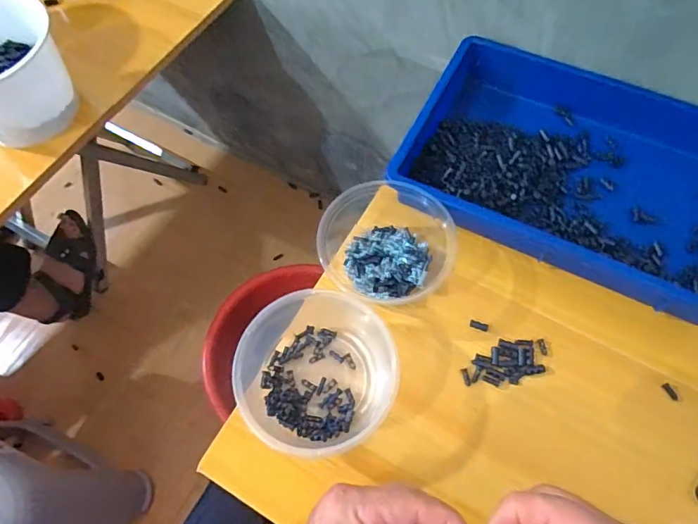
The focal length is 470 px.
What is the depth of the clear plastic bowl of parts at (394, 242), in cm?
49.2
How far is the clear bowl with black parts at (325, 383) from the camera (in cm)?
44.1
